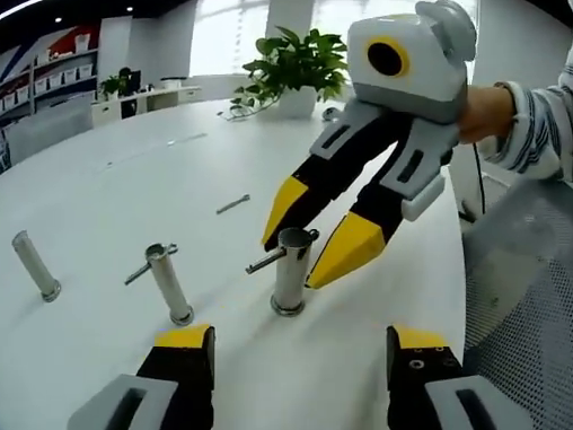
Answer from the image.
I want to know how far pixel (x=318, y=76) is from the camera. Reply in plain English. I'd say 28.0 inches.
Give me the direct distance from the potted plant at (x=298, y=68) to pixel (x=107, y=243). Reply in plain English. About 29.5 inches, straight-line.
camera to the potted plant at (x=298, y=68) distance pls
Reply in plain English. Roughly 27.2 inches.
